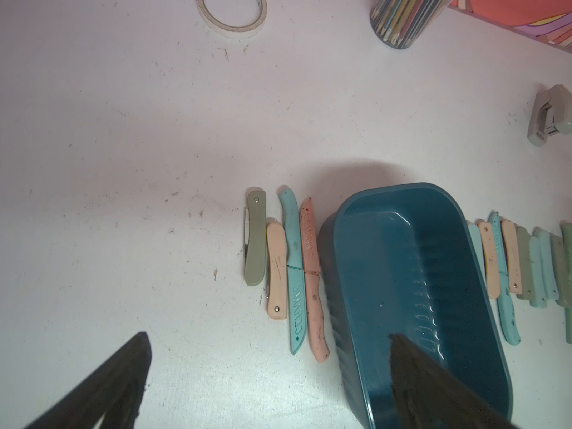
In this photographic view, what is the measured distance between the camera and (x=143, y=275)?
0.23 metres

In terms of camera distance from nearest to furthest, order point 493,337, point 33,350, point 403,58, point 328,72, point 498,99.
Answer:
point 33,350
point 493,337
point 328,72
point 403,58
point 498,99

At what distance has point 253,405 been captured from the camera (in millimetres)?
241

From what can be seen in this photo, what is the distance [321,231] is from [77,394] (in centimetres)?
23.9

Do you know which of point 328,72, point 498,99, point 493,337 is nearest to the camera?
point 493,337

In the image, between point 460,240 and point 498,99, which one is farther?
point 498,99

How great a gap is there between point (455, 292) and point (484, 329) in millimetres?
40

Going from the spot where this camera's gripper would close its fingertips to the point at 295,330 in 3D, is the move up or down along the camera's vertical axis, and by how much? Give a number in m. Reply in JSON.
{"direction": "down", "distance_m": 0.068}

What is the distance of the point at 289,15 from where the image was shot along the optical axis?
1.111ft

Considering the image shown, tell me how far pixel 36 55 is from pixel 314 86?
31.9cm

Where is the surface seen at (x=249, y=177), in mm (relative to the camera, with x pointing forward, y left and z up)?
(280, 44, 41)

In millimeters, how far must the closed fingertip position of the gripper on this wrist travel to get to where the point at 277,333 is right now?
180

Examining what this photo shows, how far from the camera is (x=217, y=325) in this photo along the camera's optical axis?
24.3 centimetres

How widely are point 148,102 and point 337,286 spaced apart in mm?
275

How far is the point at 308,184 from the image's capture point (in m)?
0.30

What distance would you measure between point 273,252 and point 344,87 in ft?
0.80

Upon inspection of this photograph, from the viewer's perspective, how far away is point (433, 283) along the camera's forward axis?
31.9cm

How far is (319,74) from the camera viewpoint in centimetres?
33.6

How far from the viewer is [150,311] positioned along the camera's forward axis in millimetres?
225

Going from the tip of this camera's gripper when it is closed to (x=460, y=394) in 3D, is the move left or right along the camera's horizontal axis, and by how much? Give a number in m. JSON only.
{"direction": "right", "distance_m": 0.055}

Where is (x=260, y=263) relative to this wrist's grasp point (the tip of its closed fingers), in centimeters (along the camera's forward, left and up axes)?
(16.4, 2.0, -0.1)

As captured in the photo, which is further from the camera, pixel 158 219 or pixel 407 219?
pixel 407 219

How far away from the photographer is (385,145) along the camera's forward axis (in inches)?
13.81

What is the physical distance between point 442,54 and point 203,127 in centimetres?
42.1

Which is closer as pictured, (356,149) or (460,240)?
(460,240)

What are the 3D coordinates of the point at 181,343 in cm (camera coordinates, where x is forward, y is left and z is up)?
(22.9, 10.4, -11.9)

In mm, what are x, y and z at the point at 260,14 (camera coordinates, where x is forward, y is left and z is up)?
(314, 35, 250)
